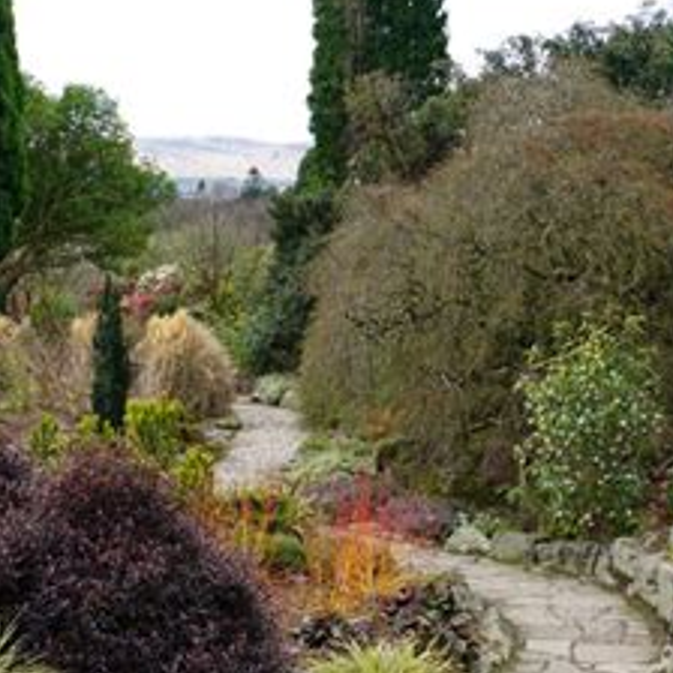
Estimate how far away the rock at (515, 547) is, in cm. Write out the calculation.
Edges: (489, 547), (536, 547)
Real span: about 32.9 cm
Apparent span = 536 - 489 = 47 px
Focal length: about 1320 px
Distance from the camera = focal length * real span / apparent span = 1320 * 32.9 / 47 = 924.0 cm
